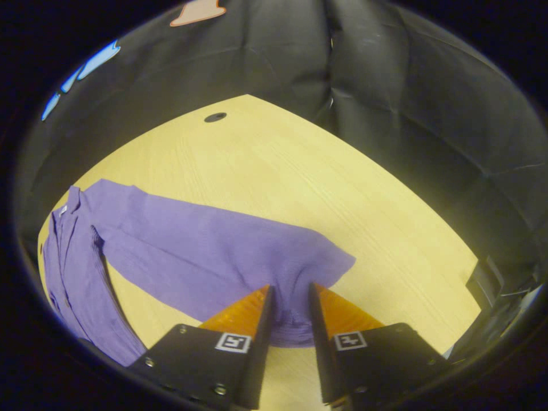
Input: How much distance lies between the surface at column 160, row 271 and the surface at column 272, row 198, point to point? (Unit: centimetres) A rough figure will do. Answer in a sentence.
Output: The direct distance between the surface at column 160, row 271 and the surface at column 272, row 198 works out to 14 centimetres.
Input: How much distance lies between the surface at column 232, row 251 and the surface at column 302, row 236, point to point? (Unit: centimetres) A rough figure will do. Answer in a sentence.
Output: The direct distance between the surface at column 232, row 251 and the surface at column 302, row 236 works out to 6 centimetres.
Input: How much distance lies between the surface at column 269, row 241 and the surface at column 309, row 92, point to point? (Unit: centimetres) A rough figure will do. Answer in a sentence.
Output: The direct distance between the surface at column 269, row 241 and the surface at column 309, row 92 works out to 56 centimetres.
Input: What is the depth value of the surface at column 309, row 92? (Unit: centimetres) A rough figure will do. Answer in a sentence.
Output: Relative to the camera, the surface at column 309, row 92 sits at a depth of 48 centimetres.
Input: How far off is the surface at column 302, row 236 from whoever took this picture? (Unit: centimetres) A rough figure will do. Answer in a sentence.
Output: The depth of the surface at column 302, row 236 is 16 centimetres.
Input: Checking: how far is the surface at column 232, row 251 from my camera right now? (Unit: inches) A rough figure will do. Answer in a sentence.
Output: Measured from the camera, the surface at column 232, row 251 is 6 inches away.
